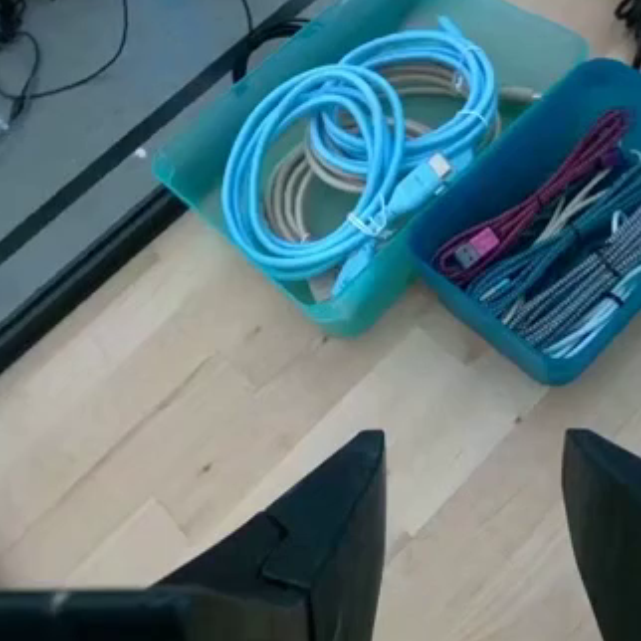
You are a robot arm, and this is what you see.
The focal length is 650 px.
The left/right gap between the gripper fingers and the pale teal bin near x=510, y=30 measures 2.3 inches to the right.
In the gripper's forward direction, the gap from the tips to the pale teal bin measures 15.8 inches.
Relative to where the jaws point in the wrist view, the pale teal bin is 4.1 inches up.
